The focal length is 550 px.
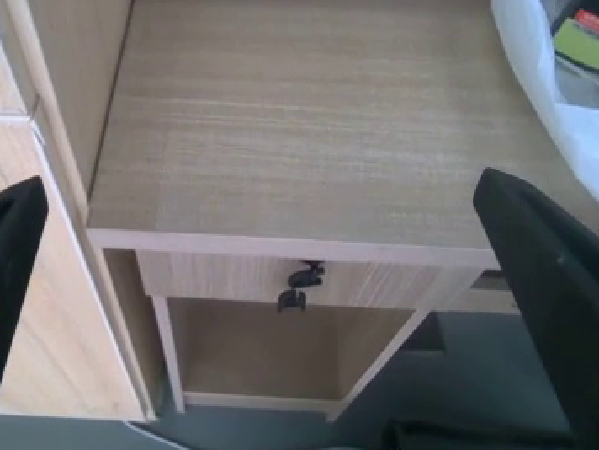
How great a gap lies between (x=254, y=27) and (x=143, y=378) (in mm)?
483

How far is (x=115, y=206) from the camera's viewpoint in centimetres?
37.8

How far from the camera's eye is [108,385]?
69.9cm

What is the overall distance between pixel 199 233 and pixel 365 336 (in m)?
0.45

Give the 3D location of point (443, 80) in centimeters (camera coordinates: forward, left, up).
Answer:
(49.7, -12.1, 12.4)

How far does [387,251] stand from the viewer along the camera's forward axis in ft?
1.33

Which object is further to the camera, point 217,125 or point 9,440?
point 9,440

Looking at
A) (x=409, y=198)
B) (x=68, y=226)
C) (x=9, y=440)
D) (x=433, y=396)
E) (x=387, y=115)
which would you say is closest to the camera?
(x=68, y=226)

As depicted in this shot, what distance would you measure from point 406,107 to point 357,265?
0.449ft

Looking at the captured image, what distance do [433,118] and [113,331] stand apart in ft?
1.18

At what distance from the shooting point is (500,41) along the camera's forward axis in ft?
1.76

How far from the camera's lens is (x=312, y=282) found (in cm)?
43.5

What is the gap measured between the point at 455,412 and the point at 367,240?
0.76 meters

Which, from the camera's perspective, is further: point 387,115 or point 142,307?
point 142,307

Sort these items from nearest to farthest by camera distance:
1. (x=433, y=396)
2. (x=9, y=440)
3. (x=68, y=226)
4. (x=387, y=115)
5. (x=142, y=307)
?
(x=68, y=226), (x=387, y=115), (x=142, y=307), (x=9, y=440), (x=433, y=396)

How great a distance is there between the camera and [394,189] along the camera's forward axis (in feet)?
1.40

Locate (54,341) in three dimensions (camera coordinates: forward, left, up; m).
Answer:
(0.557, 0.260, -0.125)

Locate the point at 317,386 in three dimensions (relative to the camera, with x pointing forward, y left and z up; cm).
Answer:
(91.8, -2.5, -26.2)

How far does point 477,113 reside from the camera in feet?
1.58

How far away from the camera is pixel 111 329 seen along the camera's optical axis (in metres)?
0.53

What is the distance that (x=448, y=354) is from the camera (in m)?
1.10

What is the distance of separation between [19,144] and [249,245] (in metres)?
0.17
